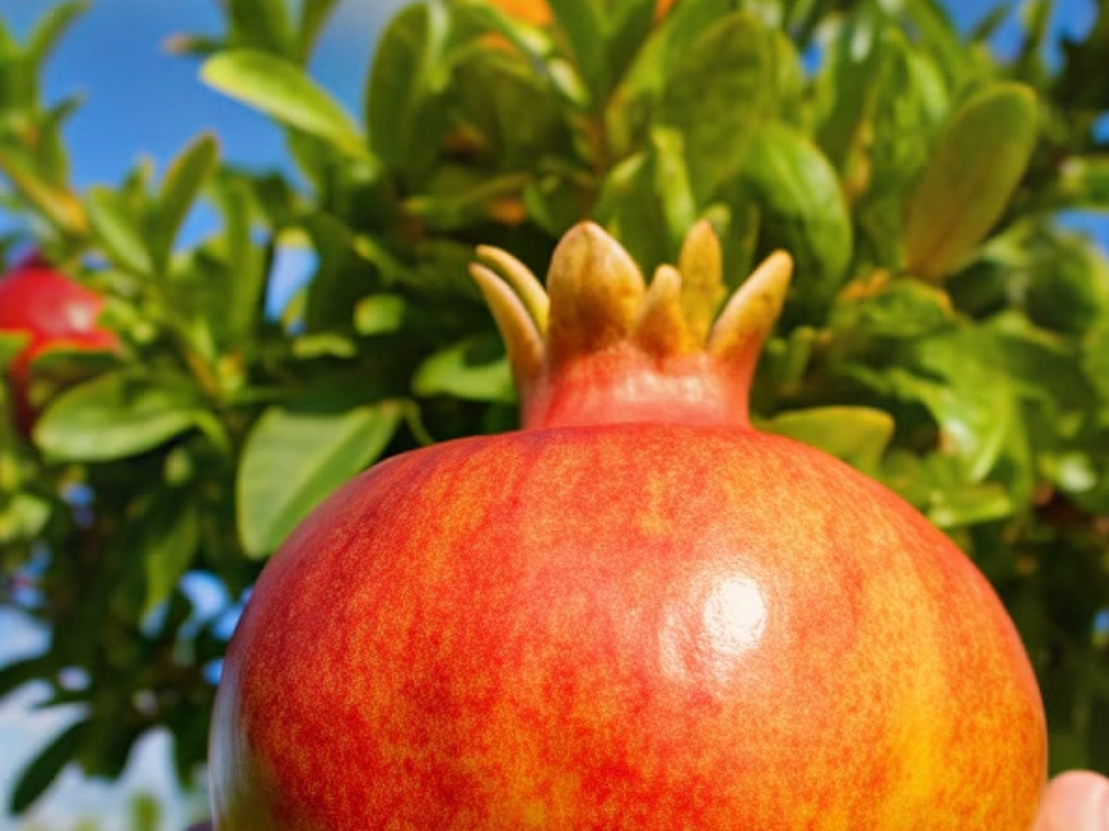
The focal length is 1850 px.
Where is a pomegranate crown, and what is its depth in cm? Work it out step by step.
Location: (633, 333)
Opposite edges: (497, 323), (768, 335)
Apparent size = √((768 − 497)² + (335 − 323)²) = 271 px
Real size ≈ 3.4 cm
Distance = focal length × real size / apparent size = 1850 × 3.4 / 271 = 23.2 cm
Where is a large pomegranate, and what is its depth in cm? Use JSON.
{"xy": [620, 772], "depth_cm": 18.9}
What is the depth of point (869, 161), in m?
0.29
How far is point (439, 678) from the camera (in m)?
0.19
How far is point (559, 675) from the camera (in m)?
0.19
